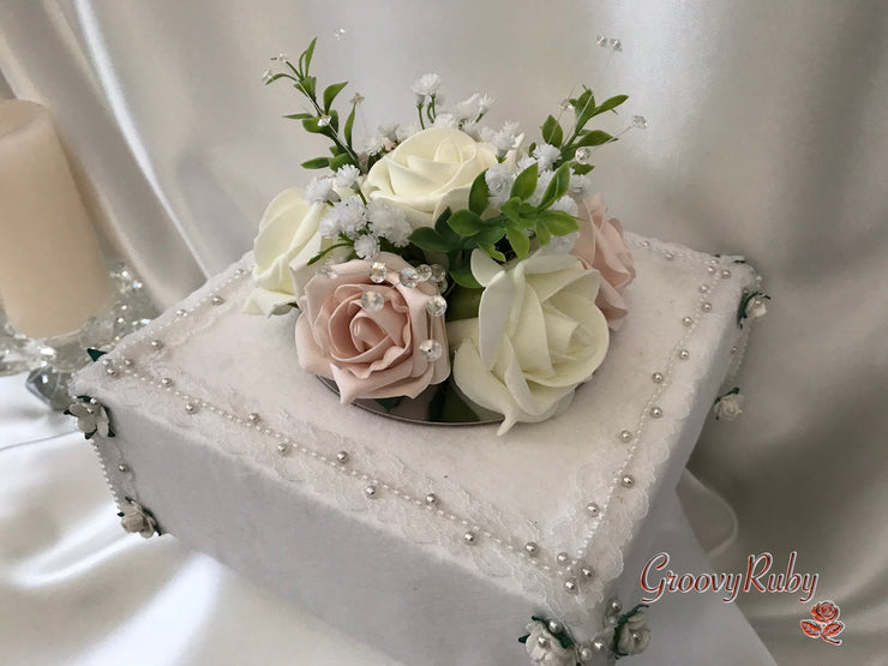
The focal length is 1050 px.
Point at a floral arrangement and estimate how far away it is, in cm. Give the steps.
Location: (448, 253)
Edge pixels: (271, 207), (624, 300)
Size in pixels = √((624 - 271)² + (300 - 207)²) = 365 px
Physical size ≈ 15.3 cm
Depth = focal length × physical size / size in pixels = 1050 × 15.3 / 365 = 44.0 cm
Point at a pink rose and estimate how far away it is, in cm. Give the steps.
Location: (370, 334)
Edge pixels: (301, 298), (449, 373)
Size in pixels = √((449 - 301)² + (373 - 298)²) = 166 px
Physical size ≈ 6.9 cm
Depth = focal length × physical size / size in pixels = 1050 × 6.9 / 166 = 43.6 cm
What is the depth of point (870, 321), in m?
0.548
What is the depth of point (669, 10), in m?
0.515
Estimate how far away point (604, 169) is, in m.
0.587
